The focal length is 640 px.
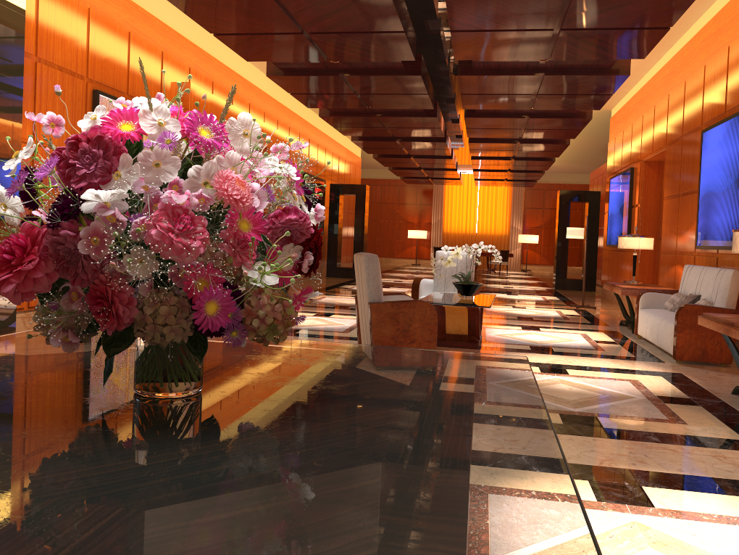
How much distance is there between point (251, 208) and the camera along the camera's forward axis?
118 centimetres

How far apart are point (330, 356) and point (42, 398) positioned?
2.59 feet

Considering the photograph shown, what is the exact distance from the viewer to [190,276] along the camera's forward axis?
3.83ft

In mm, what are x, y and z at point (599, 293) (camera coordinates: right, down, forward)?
(5539, 381, 15488)

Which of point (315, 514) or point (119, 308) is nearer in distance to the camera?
point (315, 514)

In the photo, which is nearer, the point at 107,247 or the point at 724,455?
the point at 107,247

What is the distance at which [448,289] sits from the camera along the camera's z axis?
8.54 meters

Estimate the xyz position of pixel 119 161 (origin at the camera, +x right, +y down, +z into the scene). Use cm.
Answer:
(-44, -21, 113)

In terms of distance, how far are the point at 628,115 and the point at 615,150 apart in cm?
113

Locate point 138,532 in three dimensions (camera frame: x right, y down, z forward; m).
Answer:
(-0.26, 0.29, 0.75)

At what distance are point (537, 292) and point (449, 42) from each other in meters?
7.12

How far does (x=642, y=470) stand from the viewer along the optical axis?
10.6 feet

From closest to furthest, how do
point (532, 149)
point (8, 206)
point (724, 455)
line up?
point (8, 206) → point (724, 455) → point (532, 149)

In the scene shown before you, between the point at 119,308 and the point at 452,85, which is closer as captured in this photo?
the point at 119,308

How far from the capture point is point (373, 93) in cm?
960

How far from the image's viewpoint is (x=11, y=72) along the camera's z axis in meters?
5.68

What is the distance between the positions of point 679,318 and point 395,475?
603 centimetres

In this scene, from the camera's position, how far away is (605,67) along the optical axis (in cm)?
805

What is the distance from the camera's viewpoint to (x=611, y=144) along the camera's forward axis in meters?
13.9

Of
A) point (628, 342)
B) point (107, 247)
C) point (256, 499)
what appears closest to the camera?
point (256, 499)

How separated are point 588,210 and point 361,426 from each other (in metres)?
15.8

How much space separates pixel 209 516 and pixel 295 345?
1231 mm

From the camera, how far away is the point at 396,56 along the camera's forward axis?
7600 millimetres
